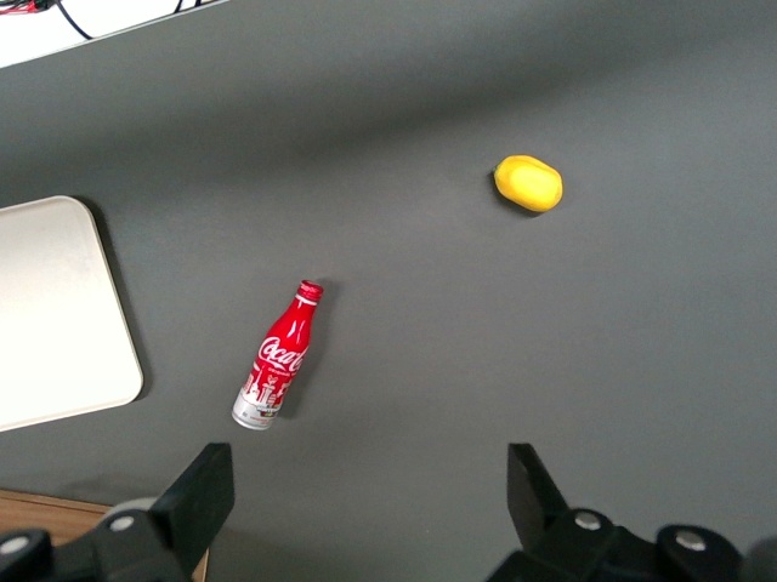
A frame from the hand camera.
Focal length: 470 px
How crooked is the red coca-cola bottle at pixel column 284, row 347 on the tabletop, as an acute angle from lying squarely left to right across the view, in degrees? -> Approx. 64 deg
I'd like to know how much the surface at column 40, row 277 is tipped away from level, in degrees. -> Approx. 0 deg
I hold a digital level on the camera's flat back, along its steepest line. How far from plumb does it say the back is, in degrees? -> Approx. 82 deg
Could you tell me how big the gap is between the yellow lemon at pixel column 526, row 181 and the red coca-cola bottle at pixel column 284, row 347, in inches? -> Approx. 9.2 inches
